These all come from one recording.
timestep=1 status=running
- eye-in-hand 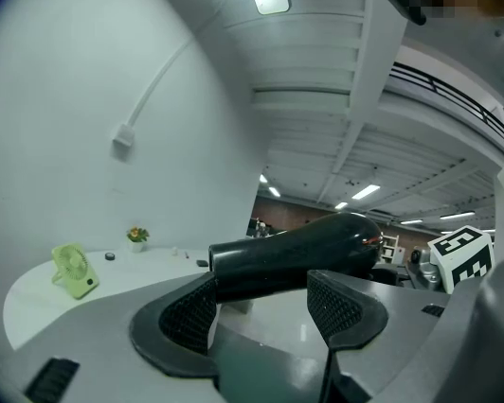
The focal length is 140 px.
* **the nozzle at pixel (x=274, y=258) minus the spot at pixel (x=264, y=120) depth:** -1939 mm
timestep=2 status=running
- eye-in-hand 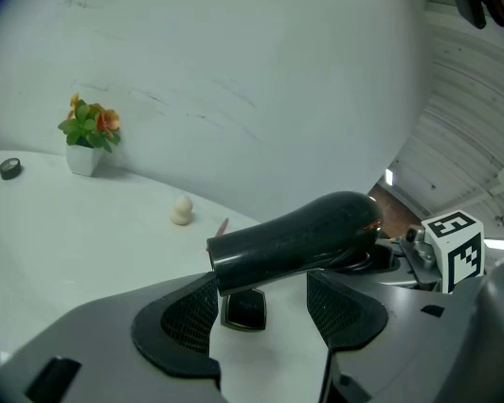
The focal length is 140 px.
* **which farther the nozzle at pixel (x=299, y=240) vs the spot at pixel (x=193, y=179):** The spot at pixel (x=193, y=179)
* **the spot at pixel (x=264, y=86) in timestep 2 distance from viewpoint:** 296 mm
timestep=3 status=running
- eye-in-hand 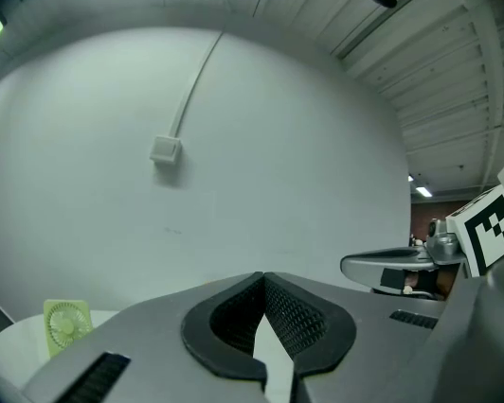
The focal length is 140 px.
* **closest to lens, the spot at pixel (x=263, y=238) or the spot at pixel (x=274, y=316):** The spot at pixel (x=274, y=316)
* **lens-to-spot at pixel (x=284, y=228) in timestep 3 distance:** 565 mm
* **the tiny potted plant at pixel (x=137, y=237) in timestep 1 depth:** 669 mm
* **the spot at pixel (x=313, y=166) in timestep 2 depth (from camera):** 564 mm
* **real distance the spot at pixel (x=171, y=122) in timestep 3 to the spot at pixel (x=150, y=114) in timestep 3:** 102 mm
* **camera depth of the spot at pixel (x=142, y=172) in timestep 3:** 443 mm
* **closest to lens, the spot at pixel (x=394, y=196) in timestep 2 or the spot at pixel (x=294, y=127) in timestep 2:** The spot at pixel (x=294, y=127) in timestep 2
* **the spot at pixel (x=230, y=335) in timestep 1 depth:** 1076 mm
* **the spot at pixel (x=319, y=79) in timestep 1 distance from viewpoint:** 1128 mm
